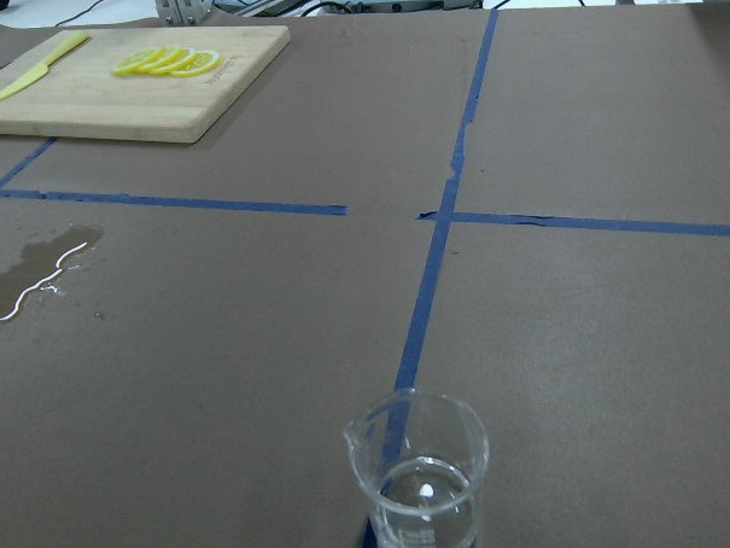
How far is point x=372, y=531 from where the picture was taken? Answer: Somewhere near 23.8 cm.
Which is closer: point x=681, y=176, point x=696, y=380? Answer: That's point x=696, y=380.
Of point x=171, y=272 and point x=369, y=444, which sits deeper in the scene? Answer: Point x=171, y=272 is more distant.
What's the range from the camera to point x=582, y=304? Answer: It's 31.5 cm away.
What's the camera depth reading for point x=524, y=186? Answer: 40.1 cm.
